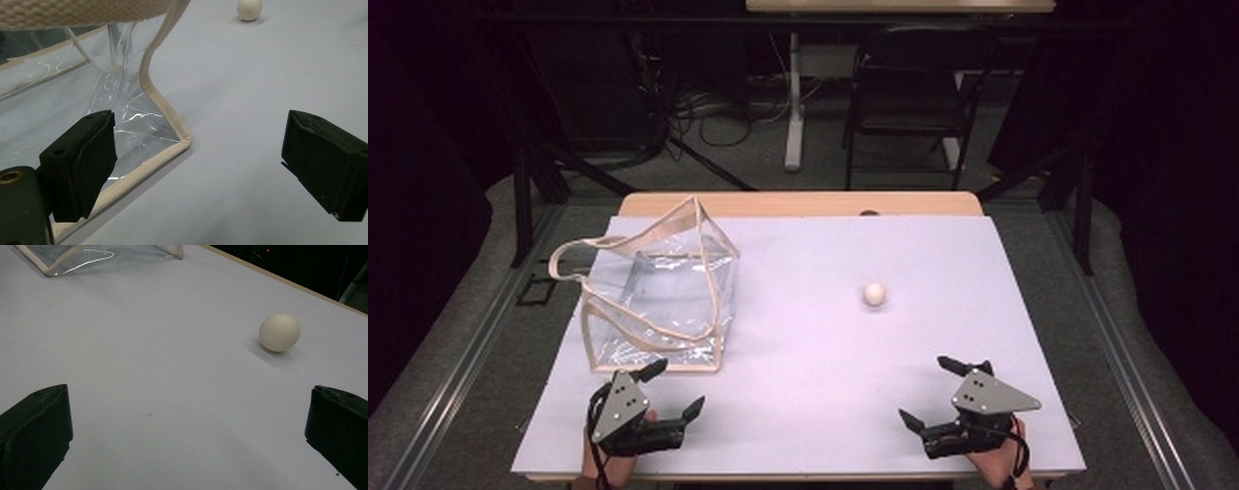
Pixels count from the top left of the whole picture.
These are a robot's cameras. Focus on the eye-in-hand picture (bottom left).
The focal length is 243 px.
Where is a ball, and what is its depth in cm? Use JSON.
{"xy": [279, 332], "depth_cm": 24.1}
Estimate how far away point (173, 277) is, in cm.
36.8
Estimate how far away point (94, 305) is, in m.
0.280
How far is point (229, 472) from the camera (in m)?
0.155
